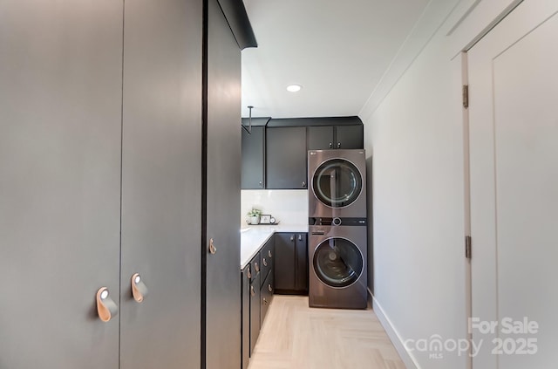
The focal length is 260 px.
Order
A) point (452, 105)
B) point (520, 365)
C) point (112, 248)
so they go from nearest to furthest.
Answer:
point (112, 248) → point (520, 365) → point (452, 105)

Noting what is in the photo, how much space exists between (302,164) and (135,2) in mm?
3030

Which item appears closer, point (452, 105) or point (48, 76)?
point (48, 76)

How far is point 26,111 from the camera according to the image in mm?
391

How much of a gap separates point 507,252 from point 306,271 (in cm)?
252

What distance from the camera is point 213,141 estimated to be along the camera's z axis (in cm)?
113

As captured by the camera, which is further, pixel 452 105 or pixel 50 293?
pixel 452 105

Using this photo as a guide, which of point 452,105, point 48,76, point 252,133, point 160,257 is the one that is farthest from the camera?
point 252,133

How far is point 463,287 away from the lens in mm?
1274

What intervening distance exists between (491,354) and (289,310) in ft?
7.00

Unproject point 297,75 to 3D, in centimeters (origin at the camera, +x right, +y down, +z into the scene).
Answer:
(16, -94, 224)

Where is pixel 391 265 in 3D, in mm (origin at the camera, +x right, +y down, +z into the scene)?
(1040, 753, 2398)

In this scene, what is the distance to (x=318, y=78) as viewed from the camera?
2.31 m

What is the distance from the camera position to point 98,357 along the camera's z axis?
516mm

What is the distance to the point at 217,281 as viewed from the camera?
1199 mm

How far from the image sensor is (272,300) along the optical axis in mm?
3203

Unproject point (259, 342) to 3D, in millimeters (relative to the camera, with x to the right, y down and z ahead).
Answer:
(-175, 1404, 2299)

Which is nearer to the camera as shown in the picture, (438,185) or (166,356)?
(166,356)

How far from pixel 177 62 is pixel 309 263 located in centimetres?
274

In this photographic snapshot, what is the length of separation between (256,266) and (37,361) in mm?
1866

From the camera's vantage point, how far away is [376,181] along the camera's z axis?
9.63 feet

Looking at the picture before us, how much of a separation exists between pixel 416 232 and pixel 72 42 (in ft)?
6.59

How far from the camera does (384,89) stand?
245 centimetres
